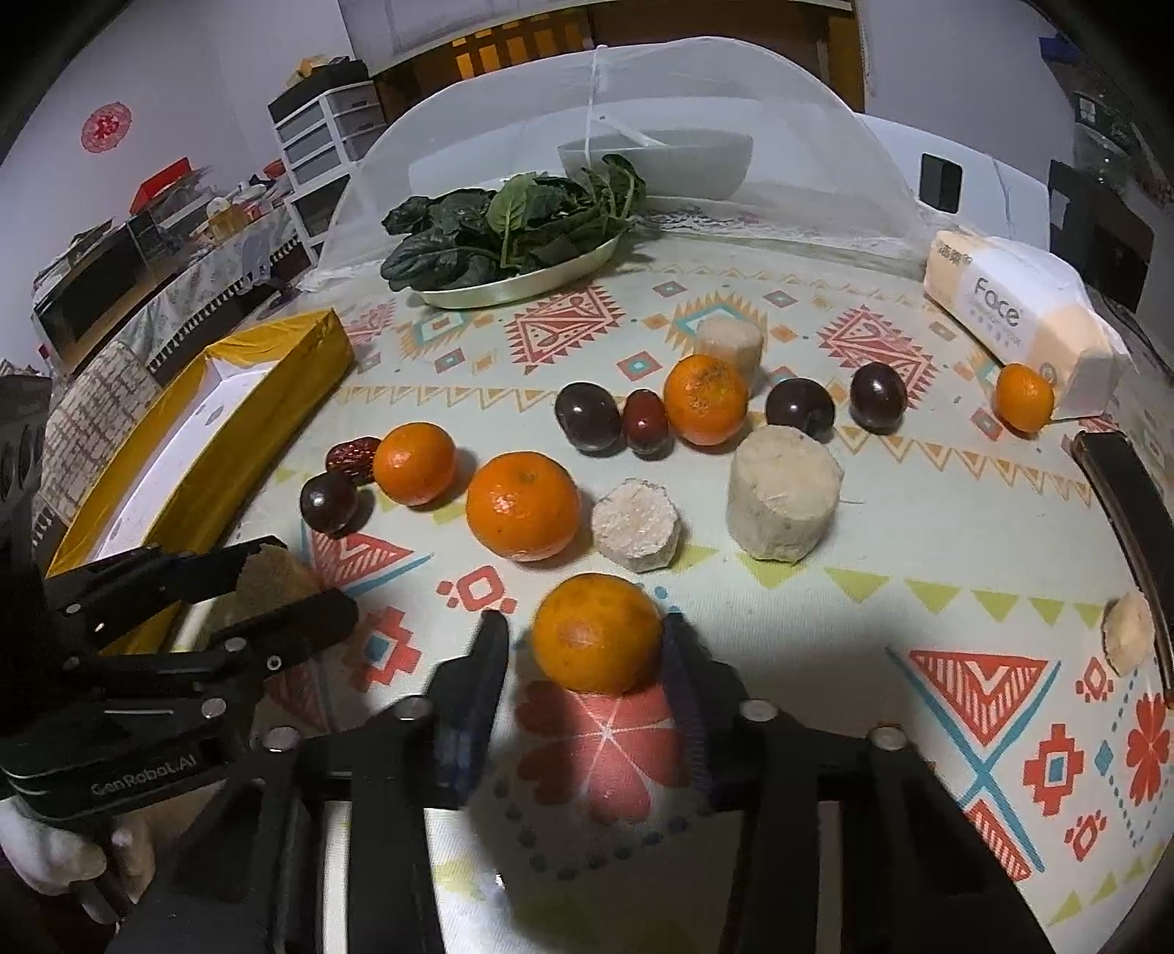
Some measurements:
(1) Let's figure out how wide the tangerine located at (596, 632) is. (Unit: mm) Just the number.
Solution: 34
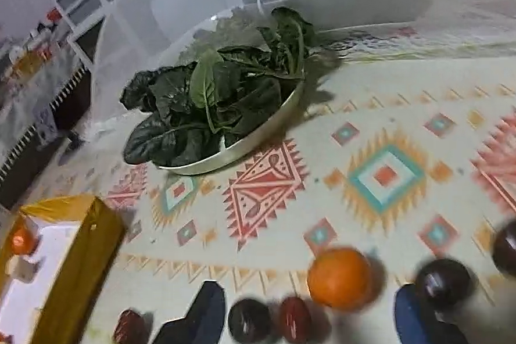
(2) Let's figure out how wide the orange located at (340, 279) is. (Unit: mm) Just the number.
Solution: 31
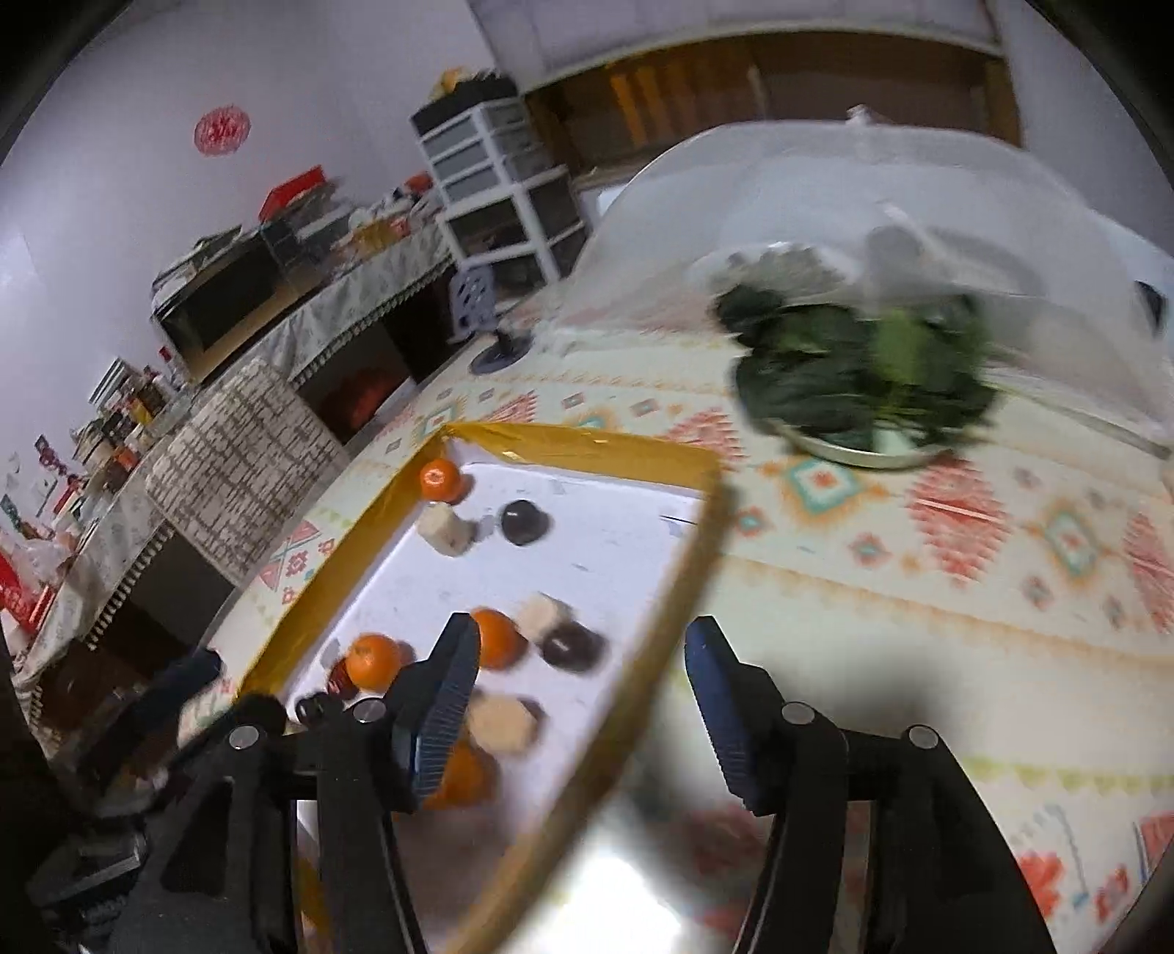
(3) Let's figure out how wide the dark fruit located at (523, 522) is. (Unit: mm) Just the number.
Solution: 30
